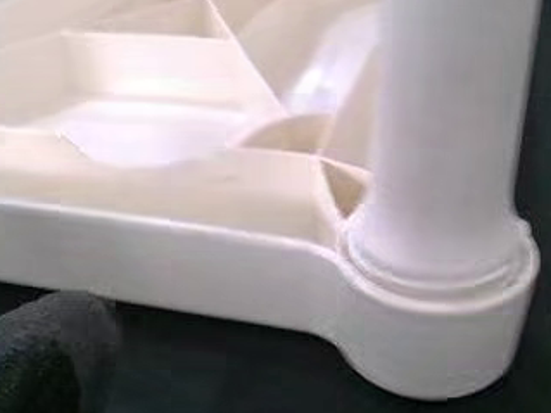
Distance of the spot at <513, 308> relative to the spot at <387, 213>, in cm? Approximately 4.2 cm.
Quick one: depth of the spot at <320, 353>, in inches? Maybe 8.5 in.
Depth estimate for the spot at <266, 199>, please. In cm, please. Approximately 24.1 cm.
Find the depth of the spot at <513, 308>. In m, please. Approximately 0.184 m.
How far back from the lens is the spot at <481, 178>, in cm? About 17.3 cm from the camera.
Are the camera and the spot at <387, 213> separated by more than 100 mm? Yes.
